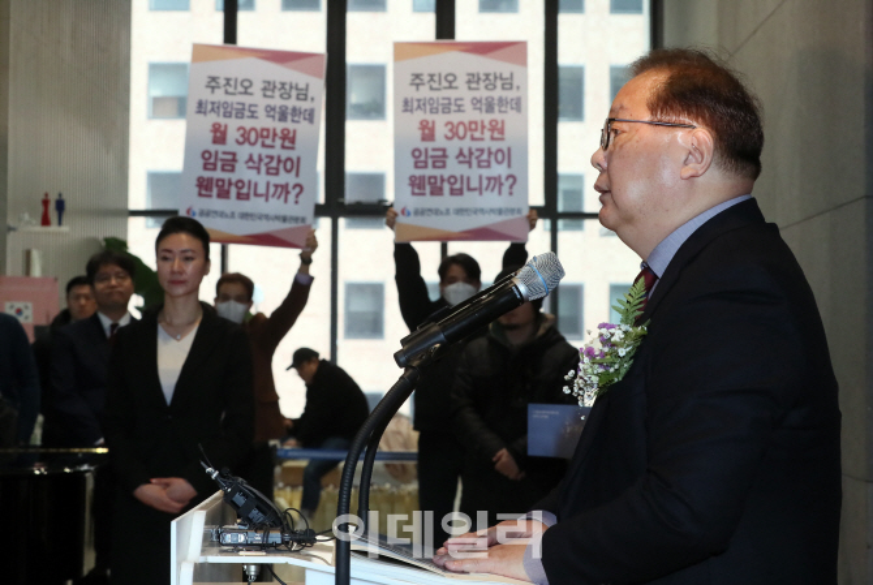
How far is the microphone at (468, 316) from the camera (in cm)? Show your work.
Opposite edges: (394, 359), (561, 264)
Actual size parallel to the image plane ≈ 27.6 cm
Size in pixels = √((561 − 394)² + (359 − 264)²) = 192 px
Focal length ≈ 890 px
Depth = focal length × actual size / size in pixels = 890 × 27.6 / 192 = 127.9 cm
